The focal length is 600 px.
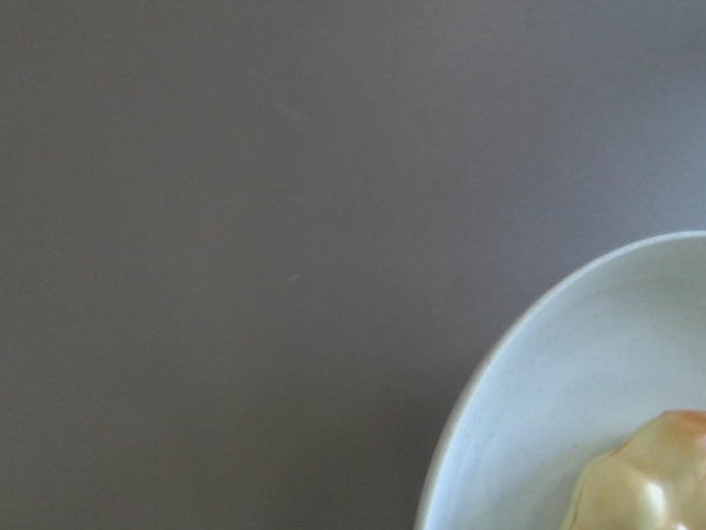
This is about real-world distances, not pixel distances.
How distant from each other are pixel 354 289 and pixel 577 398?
7.7 centimetres

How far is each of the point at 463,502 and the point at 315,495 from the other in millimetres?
50

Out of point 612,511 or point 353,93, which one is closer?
point 612,511

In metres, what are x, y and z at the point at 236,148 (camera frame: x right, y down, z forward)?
(-0.036, -0.036, 0.191)

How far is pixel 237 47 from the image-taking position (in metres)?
0.19

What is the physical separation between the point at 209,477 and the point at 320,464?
34mm

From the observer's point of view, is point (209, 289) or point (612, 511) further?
point (209, 289)

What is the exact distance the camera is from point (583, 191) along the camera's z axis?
0.22 metres

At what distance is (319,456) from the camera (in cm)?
19.1

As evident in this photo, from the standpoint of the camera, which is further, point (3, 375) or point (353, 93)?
point (353, 93)

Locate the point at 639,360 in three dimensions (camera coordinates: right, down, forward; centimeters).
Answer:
(9.1, 3.0, 18.8)

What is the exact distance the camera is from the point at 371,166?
20.0 cm

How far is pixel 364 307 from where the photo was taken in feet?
0.64

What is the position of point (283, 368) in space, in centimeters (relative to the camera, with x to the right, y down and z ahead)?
(-2.2, 3.3, 18.9)

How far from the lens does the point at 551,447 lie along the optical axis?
0.581 feet

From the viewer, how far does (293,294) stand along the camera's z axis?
19.1 cm

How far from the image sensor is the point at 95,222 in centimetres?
18.0

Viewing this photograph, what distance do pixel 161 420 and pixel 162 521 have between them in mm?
30

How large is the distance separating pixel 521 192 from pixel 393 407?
0.09 metres

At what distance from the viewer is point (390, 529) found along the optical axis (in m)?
0.20

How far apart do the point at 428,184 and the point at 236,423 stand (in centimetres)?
10.0
